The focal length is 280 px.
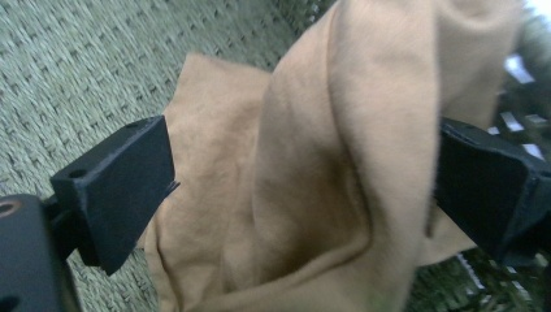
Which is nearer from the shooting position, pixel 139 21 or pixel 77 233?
pixel 77 233

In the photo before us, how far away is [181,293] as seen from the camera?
14.6cm

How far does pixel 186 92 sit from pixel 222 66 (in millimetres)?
27

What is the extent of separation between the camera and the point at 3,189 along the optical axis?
0.168m

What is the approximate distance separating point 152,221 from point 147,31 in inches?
4.86

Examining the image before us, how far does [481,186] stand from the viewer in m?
0.070

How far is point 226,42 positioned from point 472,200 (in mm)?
163

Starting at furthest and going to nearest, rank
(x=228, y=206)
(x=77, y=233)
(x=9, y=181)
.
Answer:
(x=9, y=181) > (x=228, y=206) > (x=77, y=233)

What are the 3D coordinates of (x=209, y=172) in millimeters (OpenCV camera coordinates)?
(-33, 8, 143)

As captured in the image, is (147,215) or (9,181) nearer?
(147,215)

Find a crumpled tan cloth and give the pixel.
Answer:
[337,150]

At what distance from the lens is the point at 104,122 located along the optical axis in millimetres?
174

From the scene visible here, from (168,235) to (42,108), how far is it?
0.390ft

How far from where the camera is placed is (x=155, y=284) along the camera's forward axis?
0.475 feet

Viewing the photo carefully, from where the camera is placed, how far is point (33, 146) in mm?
173

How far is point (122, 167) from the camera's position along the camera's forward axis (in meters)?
0.069

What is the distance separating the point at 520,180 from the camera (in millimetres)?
61

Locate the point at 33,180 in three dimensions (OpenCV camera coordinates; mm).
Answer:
(-147, 14, 169)
